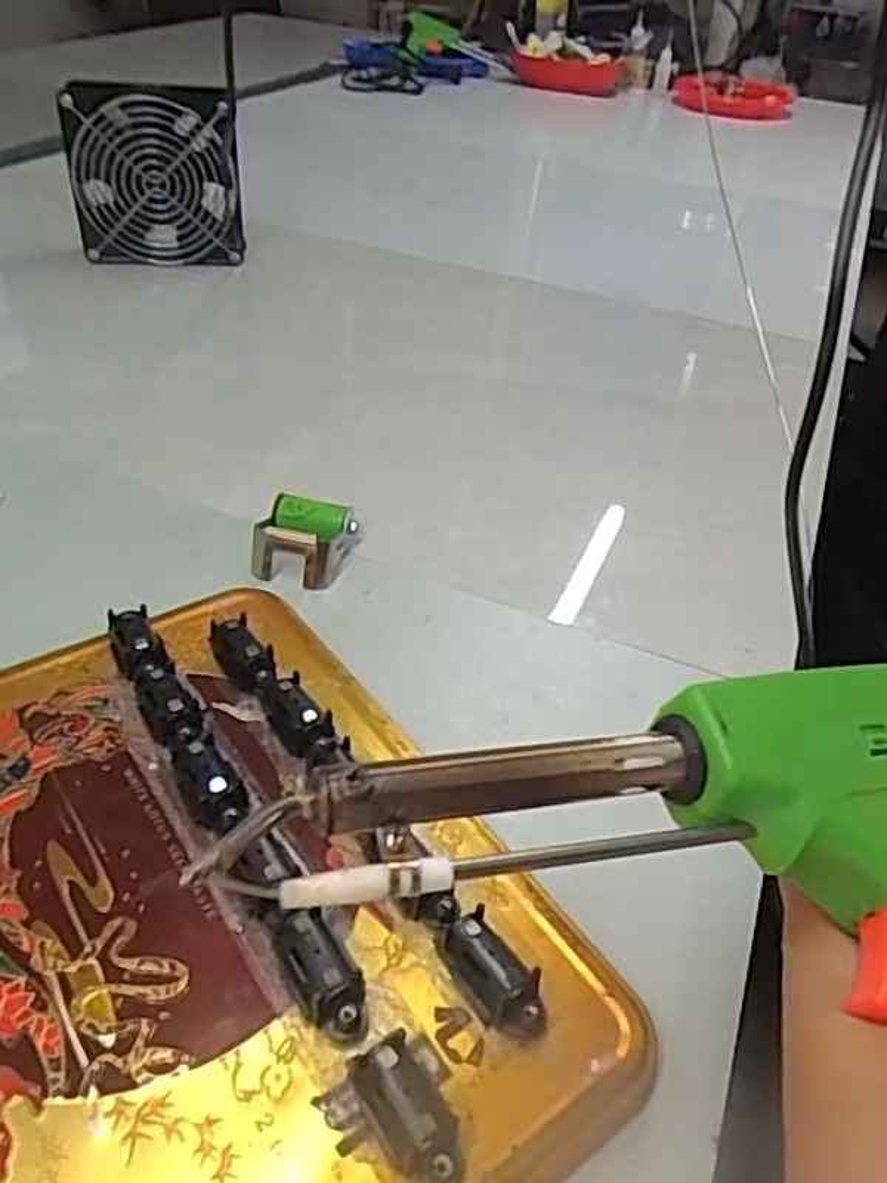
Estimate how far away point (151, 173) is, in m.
0.65
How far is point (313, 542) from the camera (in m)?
0.40
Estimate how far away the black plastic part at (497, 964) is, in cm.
23.8
